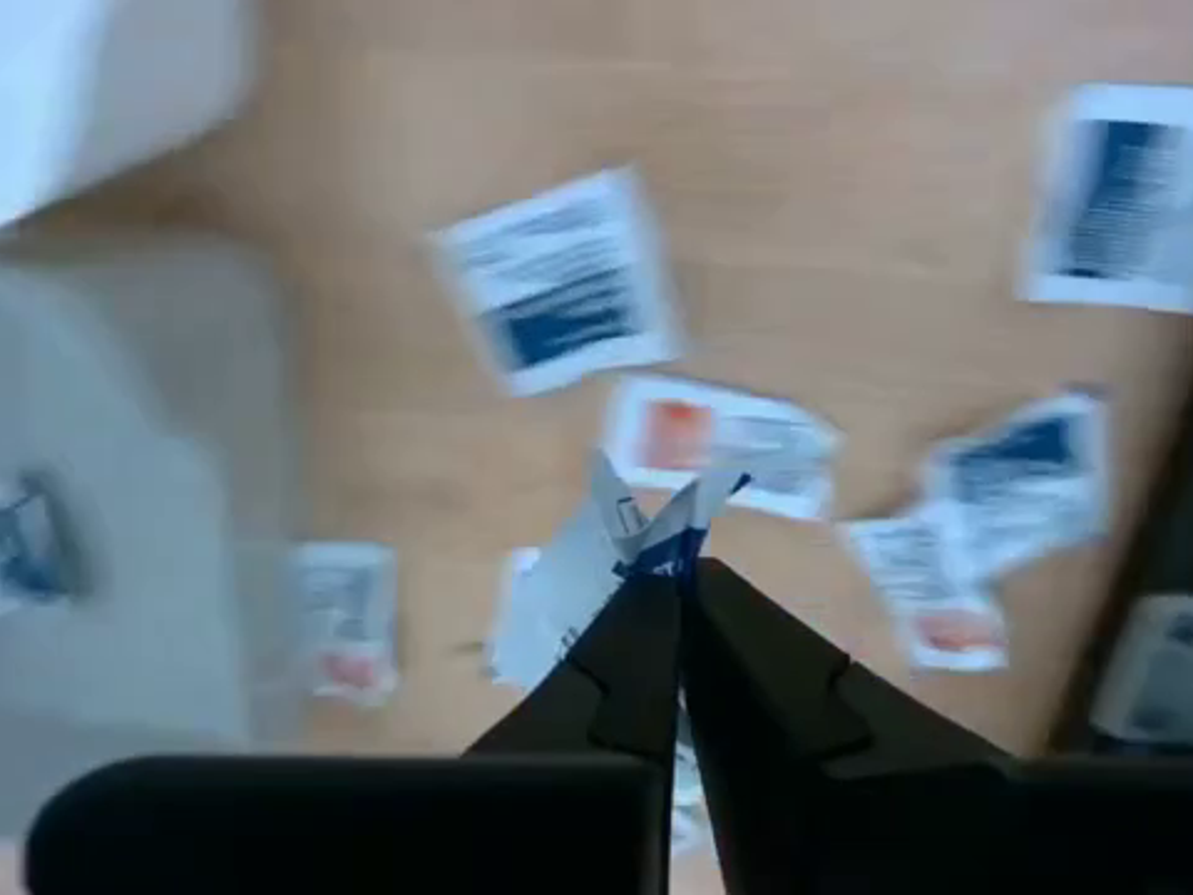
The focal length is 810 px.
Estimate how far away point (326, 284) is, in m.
0.21
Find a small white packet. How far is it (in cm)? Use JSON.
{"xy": [555, 272], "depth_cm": 20.4}
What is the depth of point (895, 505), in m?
0.23
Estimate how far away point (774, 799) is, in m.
0.06
